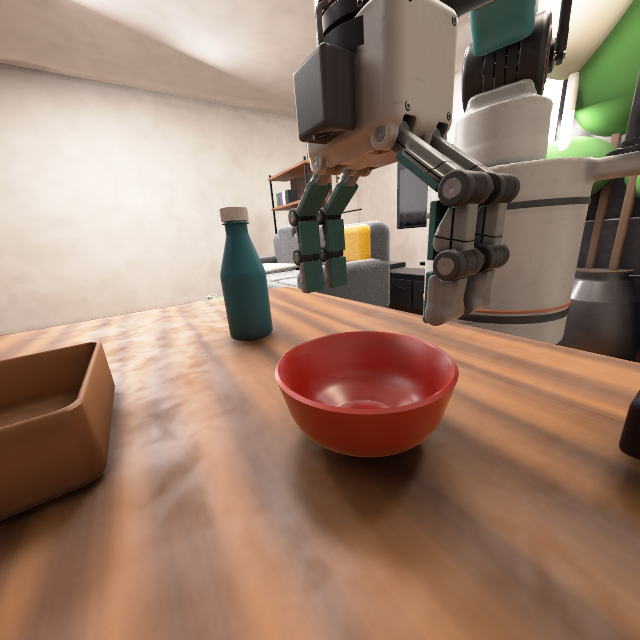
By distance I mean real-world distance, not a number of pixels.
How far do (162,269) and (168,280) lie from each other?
0.186 m

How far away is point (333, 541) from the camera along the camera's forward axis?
12.0 centimetres

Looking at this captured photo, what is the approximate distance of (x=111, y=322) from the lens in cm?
52.7

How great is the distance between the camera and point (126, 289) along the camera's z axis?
412.4 cm

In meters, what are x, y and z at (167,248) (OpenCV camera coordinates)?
(-2.376, -1.114, 4.311)

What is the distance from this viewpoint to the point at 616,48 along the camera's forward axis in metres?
1.156

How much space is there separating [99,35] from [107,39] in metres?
0.072

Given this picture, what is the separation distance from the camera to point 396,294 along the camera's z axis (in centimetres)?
313.8

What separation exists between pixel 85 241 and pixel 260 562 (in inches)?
195.54

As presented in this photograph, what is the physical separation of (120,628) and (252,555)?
47 mm

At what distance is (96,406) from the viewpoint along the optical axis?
0.178 meters

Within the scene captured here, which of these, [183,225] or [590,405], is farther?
[183,225]

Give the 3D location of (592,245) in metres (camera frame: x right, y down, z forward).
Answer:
(1.468, -0.401, 1.491)

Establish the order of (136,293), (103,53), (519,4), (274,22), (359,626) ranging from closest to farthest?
(359,626), (519,4), (274,22), (103,53), (136,293)

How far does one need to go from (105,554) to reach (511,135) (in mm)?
704

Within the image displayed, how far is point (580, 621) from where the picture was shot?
91 millimetres

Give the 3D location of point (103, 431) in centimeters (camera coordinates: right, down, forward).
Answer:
(-14.0, 7.2, 17.9)

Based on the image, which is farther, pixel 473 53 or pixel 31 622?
pixel 473 53

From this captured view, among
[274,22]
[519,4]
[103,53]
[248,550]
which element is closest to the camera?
[248,550]

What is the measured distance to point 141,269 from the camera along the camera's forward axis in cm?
417.8

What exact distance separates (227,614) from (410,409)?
0.102 meters

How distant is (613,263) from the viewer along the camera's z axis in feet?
4.634
